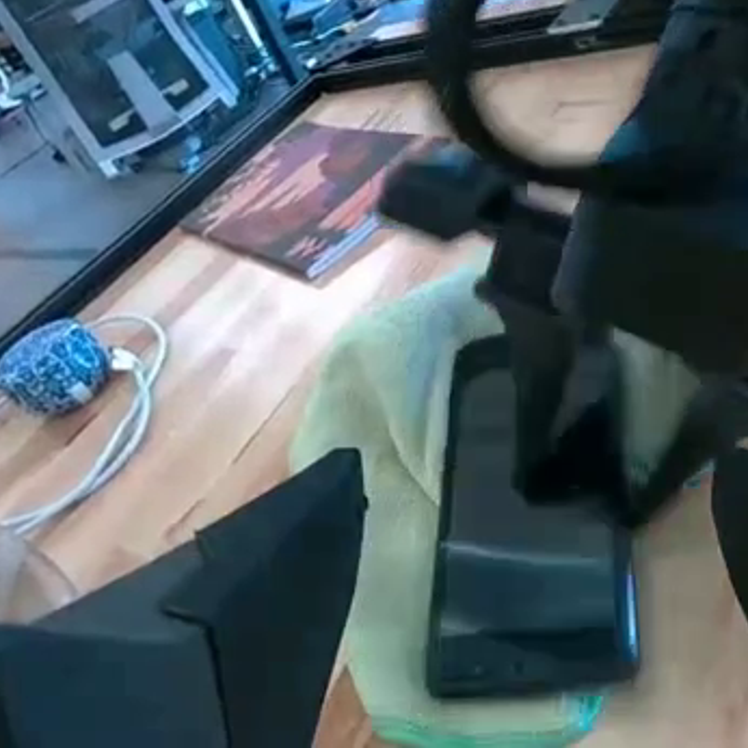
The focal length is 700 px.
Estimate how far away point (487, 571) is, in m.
0.250
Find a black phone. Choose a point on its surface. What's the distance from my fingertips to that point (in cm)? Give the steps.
Where the fingertips would meet: pixel (546, 488), depth ≈ 11.0 cm
Black phone: pixel (528, 565), depth ≈ 24.7 cm
Ahead = object depth − fingertip depth = 24.7 − 11.0 = 13.7 cm
Right of the fingertips ≈ 0.7 cm
Down from the fingertips ≈ 5.1 cm
Distance = √(ahead² + right² + down²) = √(13.7² + 0.7² + 5.1²) = 14.6 cm
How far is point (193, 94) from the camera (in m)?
3.050
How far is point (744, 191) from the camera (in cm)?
15.4
